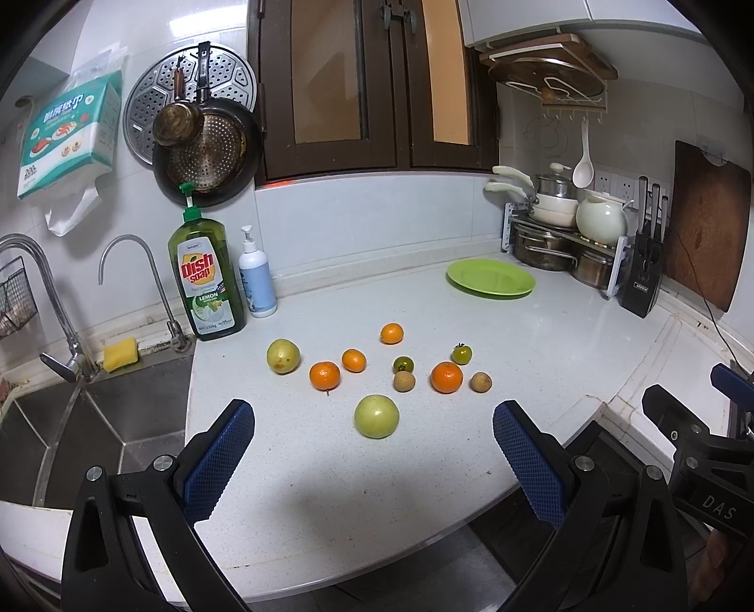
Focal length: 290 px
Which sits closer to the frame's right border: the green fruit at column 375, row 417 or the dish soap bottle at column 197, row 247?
the green fruit

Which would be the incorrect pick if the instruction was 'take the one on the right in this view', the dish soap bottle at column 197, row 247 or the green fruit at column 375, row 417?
the dish soap bottle

